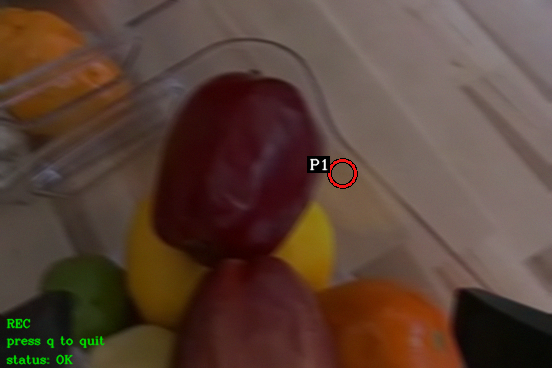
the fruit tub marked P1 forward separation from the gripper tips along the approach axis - 21.8 centimetres
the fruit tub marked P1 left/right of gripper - right
